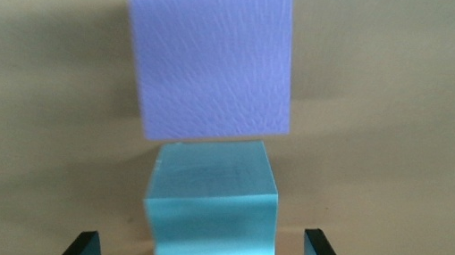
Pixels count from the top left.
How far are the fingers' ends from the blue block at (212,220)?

1.5 centimetres

